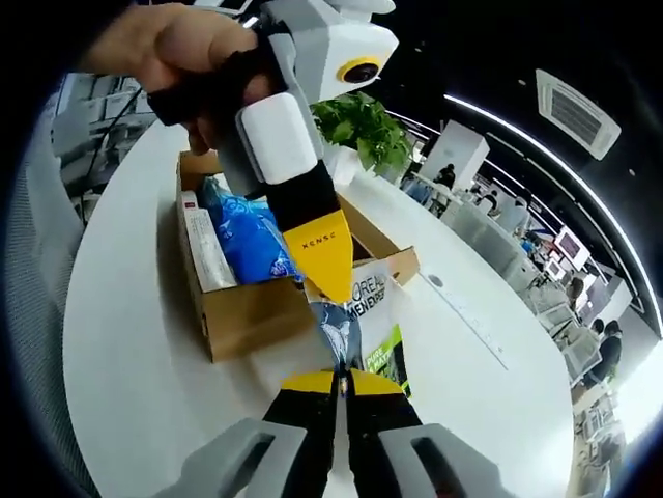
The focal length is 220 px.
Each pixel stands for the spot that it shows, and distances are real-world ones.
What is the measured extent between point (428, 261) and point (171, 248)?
507 mm

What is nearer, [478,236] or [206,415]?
[206,415]

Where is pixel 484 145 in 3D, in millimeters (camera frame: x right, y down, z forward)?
(3594, -3067, 4031)

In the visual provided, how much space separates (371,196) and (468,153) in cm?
528.2

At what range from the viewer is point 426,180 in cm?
330.9

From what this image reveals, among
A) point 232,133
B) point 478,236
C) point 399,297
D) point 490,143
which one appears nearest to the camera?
point 232,133

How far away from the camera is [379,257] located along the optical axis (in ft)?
1.196

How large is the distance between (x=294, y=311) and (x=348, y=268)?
9.4 centimetres

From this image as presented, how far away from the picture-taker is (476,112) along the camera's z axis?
10.433 ft

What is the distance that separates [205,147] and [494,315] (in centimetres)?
61.9

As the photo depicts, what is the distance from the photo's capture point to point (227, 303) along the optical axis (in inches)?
4.43

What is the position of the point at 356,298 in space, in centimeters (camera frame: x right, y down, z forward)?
(0.9, 1.9, 13.0)

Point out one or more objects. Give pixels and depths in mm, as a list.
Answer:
- sachet (363, 332): 128 mm
- green potted plant (363, 125): 525 mm
- box (243, 301): 121 mm
- blue pack (249, 244): 200 mm

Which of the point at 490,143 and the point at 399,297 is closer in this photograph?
the point at 399,297

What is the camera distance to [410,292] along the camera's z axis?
36.2 cm

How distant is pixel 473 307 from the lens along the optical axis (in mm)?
428

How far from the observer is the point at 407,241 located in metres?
0.537

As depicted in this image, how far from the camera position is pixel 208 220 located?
182 millimetres
